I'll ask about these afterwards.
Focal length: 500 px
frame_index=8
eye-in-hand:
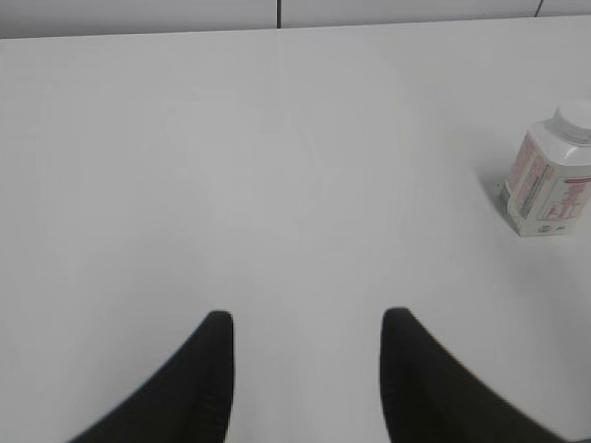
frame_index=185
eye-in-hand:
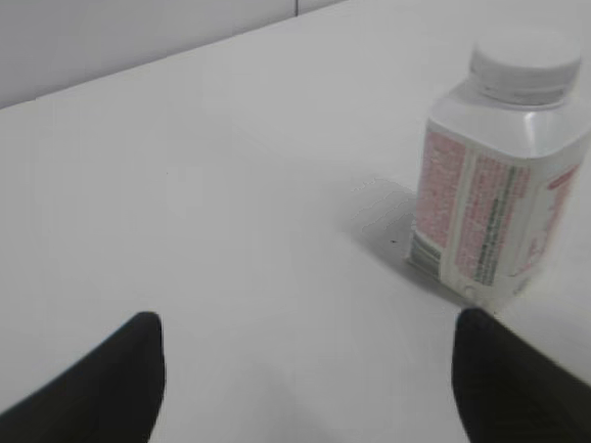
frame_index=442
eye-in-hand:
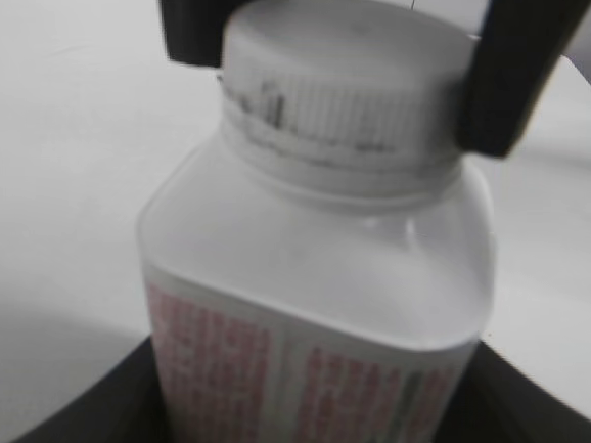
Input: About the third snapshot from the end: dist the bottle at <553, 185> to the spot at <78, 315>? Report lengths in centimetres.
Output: ~35.9 cm
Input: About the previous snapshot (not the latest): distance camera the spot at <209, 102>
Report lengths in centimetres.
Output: ~38.8 cm
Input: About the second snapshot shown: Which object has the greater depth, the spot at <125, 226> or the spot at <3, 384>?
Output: The spot at <125, 226>
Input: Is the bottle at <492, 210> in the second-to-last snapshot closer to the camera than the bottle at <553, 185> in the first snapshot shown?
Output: Yep
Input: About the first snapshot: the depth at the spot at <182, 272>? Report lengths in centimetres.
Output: ~39.8 cm
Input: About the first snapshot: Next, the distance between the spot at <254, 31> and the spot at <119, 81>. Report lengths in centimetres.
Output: ~18.3 cm
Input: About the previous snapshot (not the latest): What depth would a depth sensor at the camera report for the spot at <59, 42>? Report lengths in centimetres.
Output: ~43.0 cm
